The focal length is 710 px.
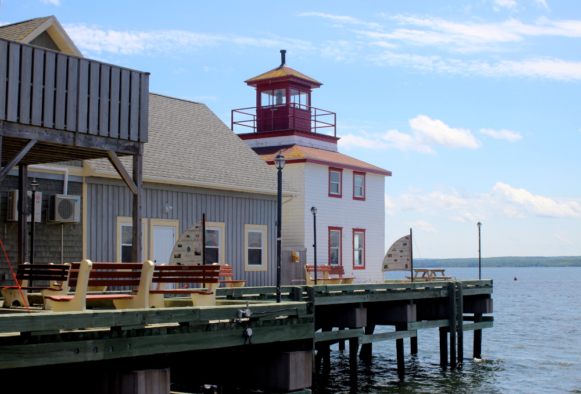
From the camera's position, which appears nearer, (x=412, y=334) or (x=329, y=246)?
(x=412, y=334)

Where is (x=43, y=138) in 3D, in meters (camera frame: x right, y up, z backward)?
(-3.98, 0.94, -11.41)

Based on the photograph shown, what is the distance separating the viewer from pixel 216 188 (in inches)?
862

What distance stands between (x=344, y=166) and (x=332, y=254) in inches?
152

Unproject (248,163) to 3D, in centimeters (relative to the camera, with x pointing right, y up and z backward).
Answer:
(-147, 115, -2466)

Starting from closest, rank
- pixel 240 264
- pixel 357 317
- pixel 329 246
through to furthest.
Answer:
1. pixel 357 317
2. pixel 240 264
3. pixel 329 246

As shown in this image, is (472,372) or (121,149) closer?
(121,149)

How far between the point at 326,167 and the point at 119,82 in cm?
1745

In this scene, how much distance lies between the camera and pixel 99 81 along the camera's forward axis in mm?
12352

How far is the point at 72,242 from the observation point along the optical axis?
17.8m

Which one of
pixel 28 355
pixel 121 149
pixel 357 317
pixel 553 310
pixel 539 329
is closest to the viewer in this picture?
pixel 28 355

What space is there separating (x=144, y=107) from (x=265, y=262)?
36.5 feet

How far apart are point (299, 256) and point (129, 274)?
15.9 metres

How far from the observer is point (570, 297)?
77188mm

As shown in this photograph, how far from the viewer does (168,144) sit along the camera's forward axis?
73.7ft

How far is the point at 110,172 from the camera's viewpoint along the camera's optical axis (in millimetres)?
18406

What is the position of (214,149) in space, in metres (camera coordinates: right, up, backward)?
(-2.61, 1.63, -24.23)

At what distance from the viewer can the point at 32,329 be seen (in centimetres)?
776

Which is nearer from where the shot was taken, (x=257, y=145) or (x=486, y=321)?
(x=486, y=321)

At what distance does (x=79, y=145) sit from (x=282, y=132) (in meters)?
20.7

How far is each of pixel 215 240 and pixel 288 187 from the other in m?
4.45

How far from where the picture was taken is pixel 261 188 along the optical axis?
76.0 ft

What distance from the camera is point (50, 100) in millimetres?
11492
